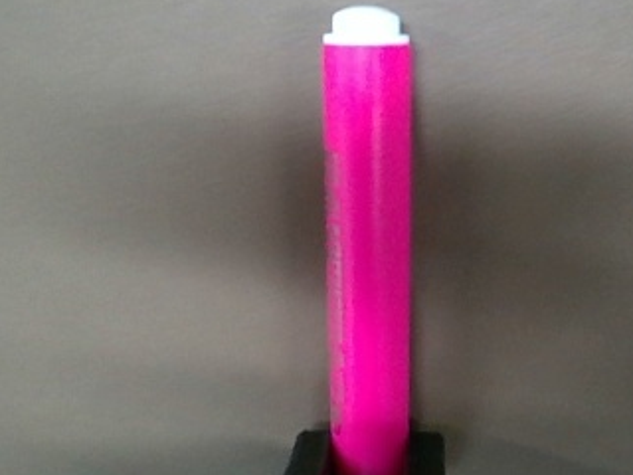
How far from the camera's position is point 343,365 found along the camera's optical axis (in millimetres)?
141

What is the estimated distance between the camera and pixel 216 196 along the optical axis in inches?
5.91

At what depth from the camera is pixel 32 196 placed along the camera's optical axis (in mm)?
156

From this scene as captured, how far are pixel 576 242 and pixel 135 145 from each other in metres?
0.086

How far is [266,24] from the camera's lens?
0.139 m

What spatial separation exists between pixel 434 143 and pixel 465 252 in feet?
0.072

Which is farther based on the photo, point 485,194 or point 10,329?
point 10,329

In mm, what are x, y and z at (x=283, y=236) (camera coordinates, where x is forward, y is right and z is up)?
(150, -6, 0)

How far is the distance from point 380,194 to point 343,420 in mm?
44

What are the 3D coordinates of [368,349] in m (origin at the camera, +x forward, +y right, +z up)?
(0.137, 0.010, -0.020)

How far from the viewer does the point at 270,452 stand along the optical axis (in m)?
0.165

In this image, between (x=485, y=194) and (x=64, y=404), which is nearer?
(x=485, y=194)

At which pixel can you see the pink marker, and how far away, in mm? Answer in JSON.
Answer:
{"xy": [370, 242], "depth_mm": 132}

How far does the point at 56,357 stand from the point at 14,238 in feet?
0.085

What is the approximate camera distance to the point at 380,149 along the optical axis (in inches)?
5.00

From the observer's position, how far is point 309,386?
0.159m

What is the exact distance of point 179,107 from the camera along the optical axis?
5.75 inches

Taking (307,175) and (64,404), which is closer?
(307,175)
